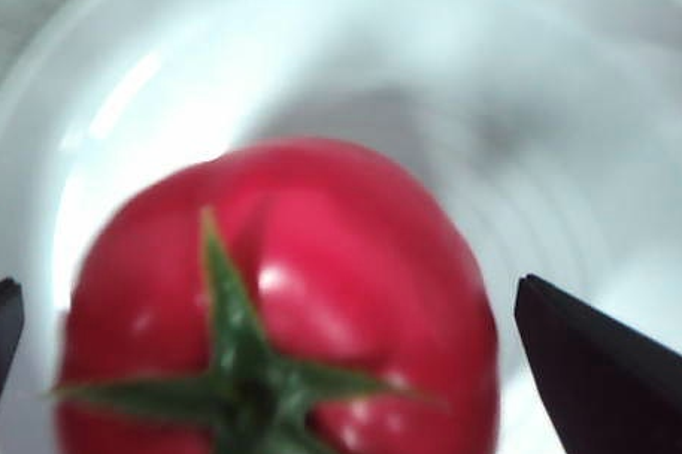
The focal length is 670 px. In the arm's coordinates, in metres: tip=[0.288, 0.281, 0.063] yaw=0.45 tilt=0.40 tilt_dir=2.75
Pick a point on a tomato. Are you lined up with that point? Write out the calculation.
Tomato: at (281, 329)
Going straight down, the gripper lands at: (274, 298)
Offset right in the picture ≈ 0.008 m
Offset up in the picture ≈ 0.005 m (measured parallel to the ground, though from here the point appears below the landing spot)
Picture right, in the arm's axes = (cos(yaw), sin(yaw)) = (cos(0.45), sin(0.45)) = (0.900, 0.435)
Picture up, in the arm's axes = (-sin(yaw), cos(yaw)) = (-0.435, 0.900)
Move = offset right * picture right + offset up * picture up = 0.008 * (0.900, 0.435) + 0.005 * (-0.435, 0.900) = (0.005, 0.008) m
Goal = tip + move = (0.288, 0.281) + (0.005, 0.008) = (0.293, 0.289) m
Distance to move = sqrt(0.005^2 + 0.008^2) = 0.009 m
Lined up (within 0.02 m)? 0.009 < 0.02, so yes
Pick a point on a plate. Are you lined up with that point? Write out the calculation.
Plate: at (460, 33)
Going straight down, the gripper lands at: (274, 298)
Offset right in the picture ≈ 0.031 m
Offset up in the picture ≈ 0.051 m
Picture right, in the arm's axes = (cos(yaw), sin(yaw)) = (cos(0.45), sin(0.45)) = (0.900, 0.435)
Picture up, in the arm's axes = (-sin(yaw), cos(yaw)) = (-0.435, 0.900)
Move = offset right * picture right + offset up * picture up = 0.031 * (0.900, 0.435) + 0.051 * (-0.435, 0.900) = (0.006, 0.059) m
Goal = tip + move = (0.288, 0.281) + (0.006, 0.059) = (0.294, 0.340) m
Distance to move = sqrt(0.006^2 + 0.059^2) = 0.059 m
Lined up (within 0.02 m)? 0.059 >= 0.02, so no
